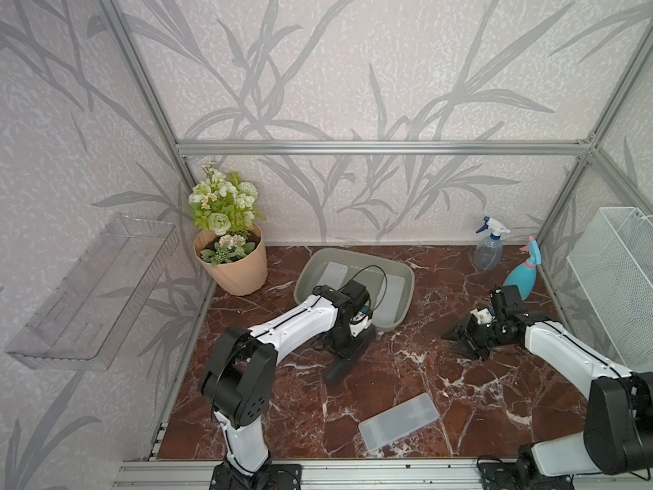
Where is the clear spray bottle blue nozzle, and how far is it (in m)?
(488, 253), 1.167 m
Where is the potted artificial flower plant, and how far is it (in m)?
(233, 248), 0.957 m
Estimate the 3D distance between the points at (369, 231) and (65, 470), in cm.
99.6
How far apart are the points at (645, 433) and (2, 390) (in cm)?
95.2
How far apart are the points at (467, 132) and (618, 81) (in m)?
0.373
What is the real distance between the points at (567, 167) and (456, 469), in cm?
92.5
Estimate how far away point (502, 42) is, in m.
0.786
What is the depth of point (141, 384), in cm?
85.2
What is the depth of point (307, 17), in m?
0.748
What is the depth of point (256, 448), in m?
0.612
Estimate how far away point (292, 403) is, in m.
0.869
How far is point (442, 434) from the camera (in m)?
0.823
